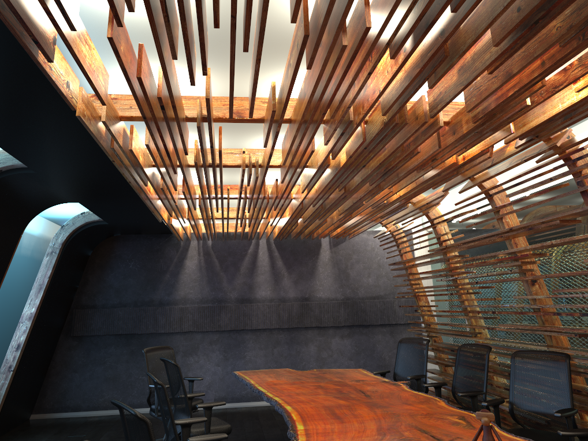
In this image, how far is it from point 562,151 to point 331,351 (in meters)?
6.82

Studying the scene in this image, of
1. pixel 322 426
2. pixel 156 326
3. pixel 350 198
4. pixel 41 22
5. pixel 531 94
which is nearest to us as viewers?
pixel 41 22

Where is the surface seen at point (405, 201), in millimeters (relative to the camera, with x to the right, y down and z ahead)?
(1428, -252, 6540)

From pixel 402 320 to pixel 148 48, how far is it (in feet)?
26.0

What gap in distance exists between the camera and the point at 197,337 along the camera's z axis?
9.64 meters

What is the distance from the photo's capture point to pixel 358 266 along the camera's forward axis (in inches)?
403

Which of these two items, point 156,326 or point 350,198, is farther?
point 156,326

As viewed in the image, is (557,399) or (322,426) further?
(557,399)

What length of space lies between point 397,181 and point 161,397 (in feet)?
9.93

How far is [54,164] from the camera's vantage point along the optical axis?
4.72 meters

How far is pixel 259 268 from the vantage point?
997cm

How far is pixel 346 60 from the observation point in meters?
2.61

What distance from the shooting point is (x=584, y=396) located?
478 cm

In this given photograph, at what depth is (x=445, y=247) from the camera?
6.58 meters

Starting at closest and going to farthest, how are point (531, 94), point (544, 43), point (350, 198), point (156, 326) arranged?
point (544, 43), point (531, 94), point (350, 198), point (156, 326)

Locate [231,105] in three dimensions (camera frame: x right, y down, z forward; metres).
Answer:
(-0.39, -0.71, 3.10)

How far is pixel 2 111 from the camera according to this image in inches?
134

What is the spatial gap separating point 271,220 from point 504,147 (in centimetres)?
407

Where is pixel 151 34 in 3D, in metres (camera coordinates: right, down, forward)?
(-1.00, -1.30, 3.42)

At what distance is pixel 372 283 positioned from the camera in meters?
10.2

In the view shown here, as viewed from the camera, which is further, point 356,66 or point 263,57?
point 263,57

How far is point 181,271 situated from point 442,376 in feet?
16.0

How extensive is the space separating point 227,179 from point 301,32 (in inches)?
215
